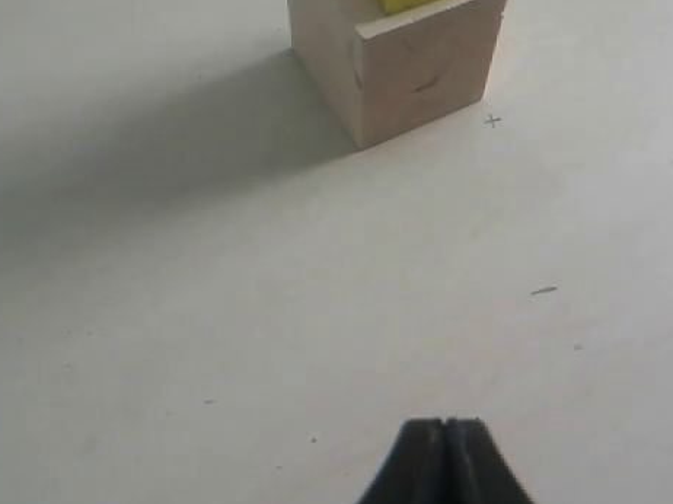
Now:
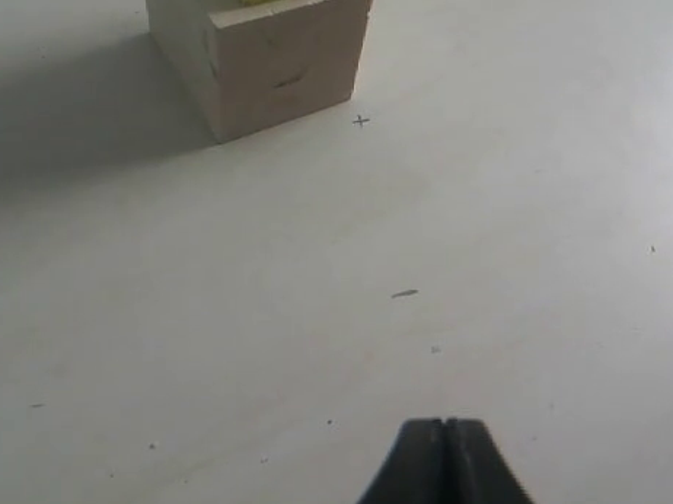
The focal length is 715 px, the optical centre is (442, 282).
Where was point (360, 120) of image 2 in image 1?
[492, 119]
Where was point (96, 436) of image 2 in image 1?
[262, 430]
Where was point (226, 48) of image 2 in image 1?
[371, 58]
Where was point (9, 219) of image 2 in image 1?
[177, 229]
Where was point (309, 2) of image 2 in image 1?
[448, 6]
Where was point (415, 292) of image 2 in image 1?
[554, 288]
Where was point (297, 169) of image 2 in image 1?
[433, 171]
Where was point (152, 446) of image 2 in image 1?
[312, 440]
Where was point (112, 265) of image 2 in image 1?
[269, 270]
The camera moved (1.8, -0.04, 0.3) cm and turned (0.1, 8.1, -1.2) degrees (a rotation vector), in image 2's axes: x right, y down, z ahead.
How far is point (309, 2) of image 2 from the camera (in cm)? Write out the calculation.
In image 1: (448, 6)
Lens distortion: small
Without the rotation = (448, 6) rotated by (-0.1, -8.1, 1.2) degrees = (352, 4)
Parallax in x = 352 - 309 = 43 px
Pixels from centre = 352 - 442 = -90 px
Depth = (focal length · move right - pixels from centre · move ahead) / parallax = (715 · 1.8 - (-90) · 0.3) / 43 = (1287 - (-27)) / 43 = 1314 / 43 = 30.6 cm
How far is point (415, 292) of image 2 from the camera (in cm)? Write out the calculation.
In image 1: (554, 288)
Lens distortion: small
Without the rotation = (554, 288) rotated by (-0.1, -8.1, 1.2) degrees = (452, 290)
Parallax in x = 452 - 415 = 37 px
Pixels from centre = 452 - 442 = 10 px
Depth = (focal length · move right - pixels from centre · move ahead) / parallax = (715 · 1.8 - 10 · 0.3) / 37 = (1287 - 3) / 37 = 1284 / 37 = 34.7 cm
